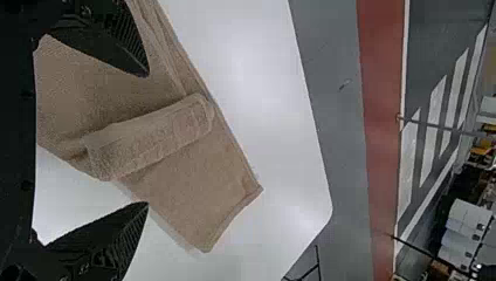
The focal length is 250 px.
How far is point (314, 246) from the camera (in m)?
2.583
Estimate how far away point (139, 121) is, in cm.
30.8
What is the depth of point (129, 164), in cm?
30.4
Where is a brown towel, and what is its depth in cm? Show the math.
Pixel: (109, 111)
Opposite edges: (81, 170), (210, 96)
Size in pixels = sqrt((210 - 81)^2 + (170 - 96)^2) = 149 px
Real size ≈ 18.8 cm
Distance = focal length * real size / size in pixels = 250 * 18.8 / 149 = 31.5 cm
